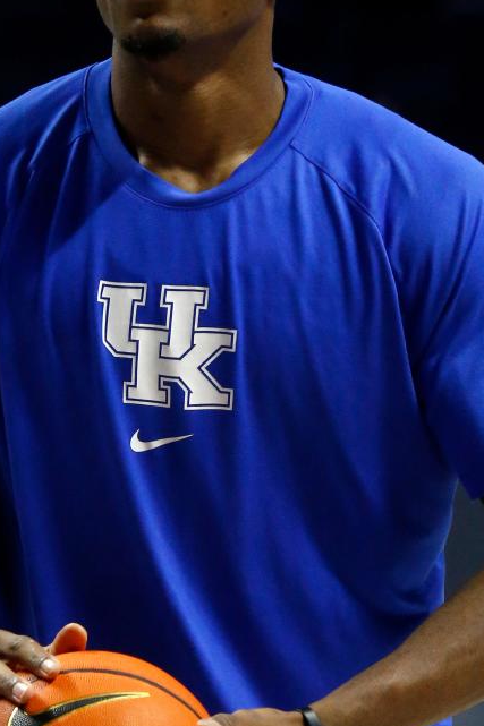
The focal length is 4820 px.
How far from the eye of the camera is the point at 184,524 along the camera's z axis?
6300 millimetres

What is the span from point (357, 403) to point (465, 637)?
413 mm

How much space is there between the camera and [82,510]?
20.7 ft

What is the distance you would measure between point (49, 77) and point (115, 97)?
53.7ft

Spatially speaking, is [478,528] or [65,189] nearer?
[65,189]

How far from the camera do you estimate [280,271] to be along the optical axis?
6.27m

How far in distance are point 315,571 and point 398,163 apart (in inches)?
21.7

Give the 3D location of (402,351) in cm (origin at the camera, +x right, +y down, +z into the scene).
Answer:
(21, -1, 628)

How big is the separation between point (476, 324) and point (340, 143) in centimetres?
36

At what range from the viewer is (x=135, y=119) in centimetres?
648

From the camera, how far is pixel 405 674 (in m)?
5.95

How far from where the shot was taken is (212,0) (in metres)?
6.22

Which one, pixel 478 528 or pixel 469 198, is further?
pixel 478 528

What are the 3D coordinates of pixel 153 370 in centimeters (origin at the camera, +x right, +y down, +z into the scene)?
(-11, 1, 625)

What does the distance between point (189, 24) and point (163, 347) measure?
16.5 inches

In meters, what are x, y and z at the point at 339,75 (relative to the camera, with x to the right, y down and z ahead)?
(0.48, -1.41, 23.69)

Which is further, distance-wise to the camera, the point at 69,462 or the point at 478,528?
the point at 478,528

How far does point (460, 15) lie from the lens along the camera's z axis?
24.6m

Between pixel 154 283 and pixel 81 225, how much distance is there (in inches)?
6.7

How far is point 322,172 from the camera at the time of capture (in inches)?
251

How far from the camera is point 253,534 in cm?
627
